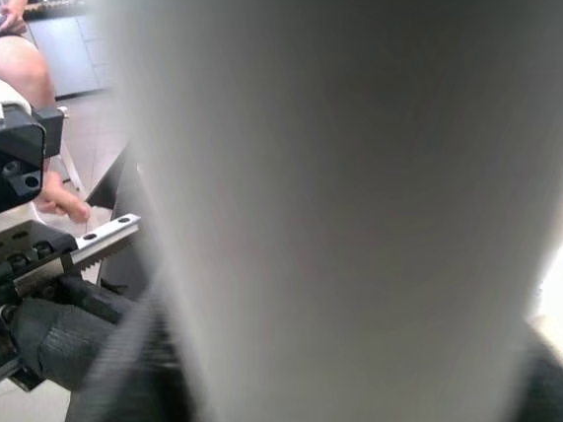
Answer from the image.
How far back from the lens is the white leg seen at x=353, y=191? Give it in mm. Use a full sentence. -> The distance between the lens and the white leg seen at x=353, y=191 is 50mm.
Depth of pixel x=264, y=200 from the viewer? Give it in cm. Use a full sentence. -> Measured from the camera, pixel x=264, y=200 is 5.1cm away.
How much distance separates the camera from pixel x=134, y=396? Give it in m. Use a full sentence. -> In this image, the depth of pixel x=134, y=396 is roughly 0.062m.
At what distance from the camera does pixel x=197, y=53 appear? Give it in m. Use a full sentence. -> The distance from the camera to pixel x=197, y=53 is 0.047m.
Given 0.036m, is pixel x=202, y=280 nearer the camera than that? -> no
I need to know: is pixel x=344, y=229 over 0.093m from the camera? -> no
